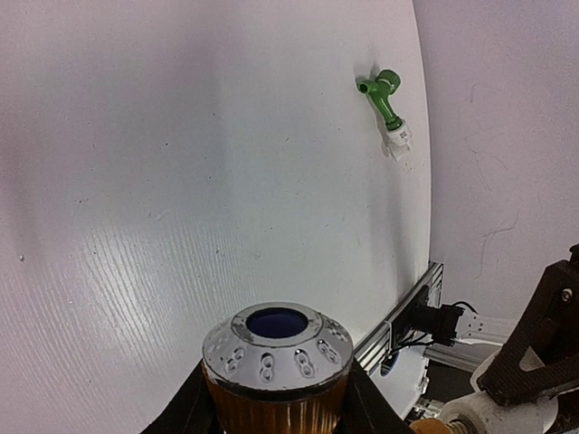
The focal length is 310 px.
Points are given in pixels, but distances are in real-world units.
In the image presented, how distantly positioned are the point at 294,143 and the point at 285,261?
0.136 m

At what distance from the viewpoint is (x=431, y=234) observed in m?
0.755

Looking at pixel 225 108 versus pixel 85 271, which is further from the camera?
pixel 225 108

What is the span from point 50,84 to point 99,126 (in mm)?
52

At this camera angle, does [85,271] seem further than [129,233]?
No

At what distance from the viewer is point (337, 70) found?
38.9 cm

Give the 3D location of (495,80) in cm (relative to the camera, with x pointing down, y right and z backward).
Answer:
(-29.5, 48.1, -53.5)

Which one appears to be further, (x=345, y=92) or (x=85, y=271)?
(x=345, y=92)

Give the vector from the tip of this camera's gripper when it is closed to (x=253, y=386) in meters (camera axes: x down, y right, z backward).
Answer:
(-0.016, -0.006, 0.038)

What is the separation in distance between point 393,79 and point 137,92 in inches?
15.19

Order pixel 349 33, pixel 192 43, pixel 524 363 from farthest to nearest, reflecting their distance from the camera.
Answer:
pixel 349 33 → pixel 192 43 → pixel 524 363

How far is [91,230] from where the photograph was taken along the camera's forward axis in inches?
7.94

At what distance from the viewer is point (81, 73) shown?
7.05 inches

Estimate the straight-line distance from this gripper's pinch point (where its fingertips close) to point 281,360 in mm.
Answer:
39

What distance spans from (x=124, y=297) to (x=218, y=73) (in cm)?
21.5

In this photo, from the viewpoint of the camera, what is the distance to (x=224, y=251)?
0.292 m

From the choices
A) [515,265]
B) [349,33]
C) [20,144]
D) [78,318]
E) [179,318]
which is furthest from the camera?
[515,265]

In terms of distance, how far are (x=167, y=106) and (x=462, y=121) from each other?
26.01 inches

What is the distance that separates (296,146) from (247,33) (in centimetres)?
13.8

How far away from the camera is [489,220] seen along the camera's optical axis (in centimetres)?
63.5

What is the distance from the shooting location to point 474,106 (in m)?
0.589

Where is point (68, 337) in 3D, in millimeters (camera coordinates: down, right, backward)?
(99, -169, -189)

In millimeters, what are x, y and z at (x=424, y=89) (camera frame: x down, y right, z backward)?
(-287, 334, -629)

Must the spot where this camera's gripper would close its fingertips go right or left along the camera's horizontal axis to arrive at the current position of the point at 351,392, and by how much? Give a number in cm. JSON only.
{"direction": "right", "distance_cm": 1.9}

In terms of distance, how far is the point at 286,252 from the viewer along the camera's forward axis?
1.160 feet

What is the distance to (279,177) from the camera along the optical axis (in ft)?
1.090

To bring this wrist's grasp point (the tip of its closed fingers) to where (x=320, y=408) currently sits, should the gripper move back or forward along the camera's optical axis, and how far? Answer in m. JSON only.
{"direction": "back", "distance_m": 0.035}
